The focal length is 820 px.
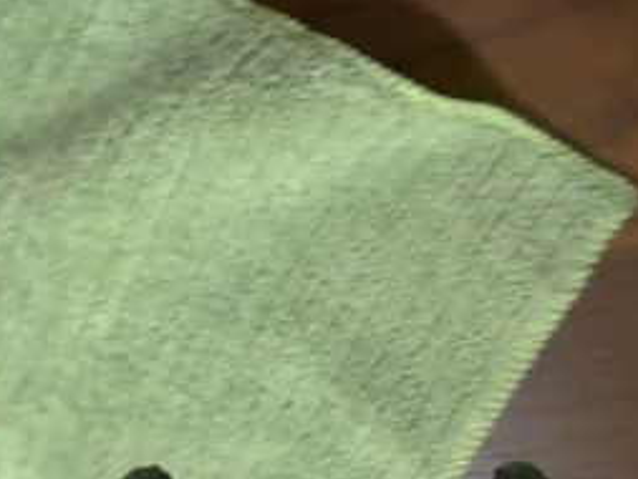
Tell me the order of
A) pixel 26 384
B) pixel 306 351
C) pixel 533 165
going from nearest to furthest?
pixel 533 165 → pixel 306 351 → pixel 26 384

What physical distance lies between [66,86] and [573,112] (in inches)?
5.03

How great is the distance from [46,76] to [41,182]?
0.028 m

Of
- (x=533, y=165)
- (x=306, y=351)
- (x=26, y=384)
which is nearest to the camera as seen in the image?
(x=533, y=165)

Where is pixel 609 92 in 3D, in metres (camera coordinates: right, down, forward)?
(0.066, -0.034, 0.184)

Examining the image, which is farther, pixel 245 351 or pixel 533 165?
pixel 245 351

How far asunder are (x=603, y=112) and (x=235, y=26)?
0.090 m

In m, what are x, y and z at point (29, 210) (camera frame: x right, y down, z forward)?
(-0.079, -0.008, 0.222)

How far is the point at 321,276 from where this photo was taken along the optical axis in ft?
0.680

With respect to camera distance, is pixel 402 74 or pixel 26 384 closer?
pixel 402 74

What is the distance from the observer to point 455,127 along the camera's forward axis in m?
0.193

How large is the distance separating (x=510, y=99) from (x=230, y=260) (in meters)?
0.080

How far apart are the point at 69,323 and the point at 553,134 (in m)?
0.137

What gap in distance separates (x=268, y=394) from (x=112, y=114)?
0.274 ft

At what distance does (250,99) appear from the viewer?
0.203 m

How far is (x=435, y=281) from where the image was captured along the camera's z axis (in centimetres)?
20.1

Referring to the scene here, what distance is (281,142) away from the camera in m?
0.203

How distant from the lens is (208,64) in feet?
0.669

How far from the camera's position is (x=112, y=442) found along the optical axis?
0.229 m

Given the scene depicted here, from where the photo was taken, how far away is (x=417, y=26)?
0.191 meters

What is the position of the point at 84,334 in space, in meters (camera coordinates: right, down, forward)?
(-0.064, 0.026, 0.225)

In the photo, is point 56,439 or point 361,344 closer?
point 361,344

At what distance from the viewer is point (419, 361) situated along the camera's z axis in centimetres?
20.5
